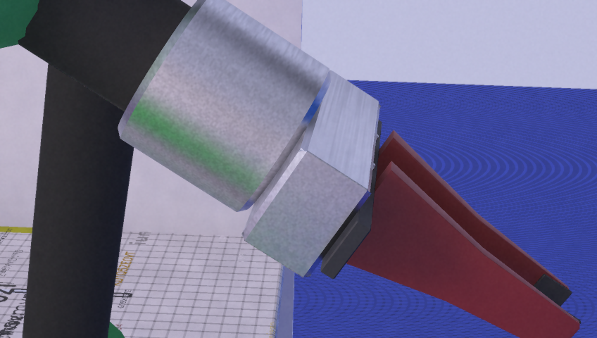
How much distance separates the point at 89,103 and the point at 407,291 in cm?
221.2

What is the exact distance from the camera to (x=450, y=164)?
3.647m

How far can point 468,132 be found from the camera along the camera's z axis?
13.243 feet

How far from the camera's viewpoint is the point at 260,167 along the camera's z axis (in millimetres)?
360

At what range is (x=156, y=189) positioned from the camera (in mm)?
1128

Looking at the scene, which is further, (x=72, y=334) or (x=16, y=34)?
(x=72, y=334)

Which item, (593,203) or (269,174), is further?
(593,203)

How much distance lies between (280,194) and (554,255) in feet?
8.751

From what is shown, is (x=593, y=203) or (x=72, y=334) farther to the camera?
(x=593, y=203)

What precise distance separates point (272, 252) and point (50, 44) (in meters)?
0.113

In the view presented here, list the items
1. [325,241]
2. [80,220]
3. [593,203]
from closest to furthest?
[325,241], [80,220], [593,203]

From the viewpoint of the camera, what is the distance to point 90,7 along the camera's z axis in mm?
358

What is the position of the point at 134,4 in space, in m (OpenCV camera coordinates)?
(-0.060, -0.060, 0.363)

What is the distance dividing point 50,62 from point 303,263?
12.4 centimetres

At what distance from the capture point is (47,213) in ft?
1.694

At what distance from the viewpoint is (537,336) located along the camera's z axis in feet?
1.282

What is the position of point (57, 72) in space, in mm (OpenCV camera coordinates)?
(-119, -48, 486)

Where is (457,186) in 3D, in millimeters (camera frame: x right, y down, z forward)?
(553, 60, 3425)

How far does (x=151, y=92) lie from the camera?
35.4 centimetres

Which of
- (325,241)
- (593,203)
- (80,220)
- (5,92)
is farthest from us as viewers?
(593,203)

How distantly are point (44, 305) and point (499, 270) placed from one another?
0.270m

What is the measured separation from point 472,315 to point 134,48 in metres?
2.249

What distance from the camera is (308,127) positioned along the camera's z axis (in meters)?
0.360
